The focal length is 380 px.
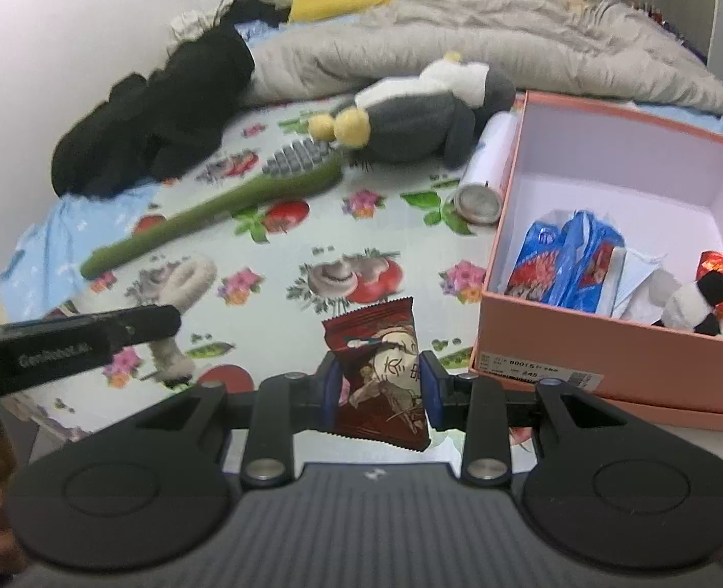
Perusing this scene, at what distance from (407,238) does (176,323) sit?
11.35 inches

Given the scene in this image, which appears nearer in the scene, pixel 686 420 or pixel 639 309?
pixel 686 420

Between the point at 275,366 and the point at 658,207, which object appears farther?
the point at 658,207

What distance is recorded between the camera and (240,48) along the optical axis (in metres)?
0.634

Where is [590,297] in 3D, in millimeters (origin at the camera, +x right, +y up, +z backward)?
(190, -5, -275)

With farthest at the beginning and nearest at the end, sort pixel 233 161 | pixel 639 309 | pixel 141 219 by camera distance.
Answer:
pixel 233 161 → pixel 141 219 → pixel 639 309

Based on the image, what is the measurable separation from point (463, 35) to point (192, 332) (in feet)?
2.321

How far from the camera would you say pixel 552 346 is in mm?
214

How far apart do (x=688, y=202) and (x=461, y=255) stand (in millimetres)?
354

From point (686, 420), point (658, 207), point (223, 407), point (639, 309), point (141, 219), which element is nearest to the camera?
point (223, 407)

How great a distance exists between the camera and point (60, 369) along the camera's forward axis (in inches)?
4.39

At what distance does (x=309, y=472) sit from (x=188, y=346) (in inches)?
14.12

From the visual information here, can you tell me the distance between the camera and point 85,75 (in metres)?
1.071

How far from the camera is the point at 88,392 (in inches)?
13.37

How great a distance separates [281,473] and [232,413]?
0.126 feet

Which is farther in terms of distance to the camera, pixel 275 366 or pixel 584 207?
pixel 584 207

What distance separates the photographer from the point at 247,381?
1.113ft

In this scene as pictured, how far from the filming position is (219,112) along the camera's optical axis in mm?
676

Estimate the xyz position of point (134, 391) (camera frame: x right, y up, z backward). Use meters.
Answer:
(-0.243, -0.107, -0.344)

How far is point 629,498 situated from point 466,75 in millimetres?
553

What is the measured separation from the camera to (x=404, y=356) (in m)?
0.149

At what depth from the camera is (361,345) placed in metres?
0.150

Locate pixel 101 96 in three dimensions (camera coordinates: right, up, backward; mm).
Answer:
(-1152, 836, -1198)
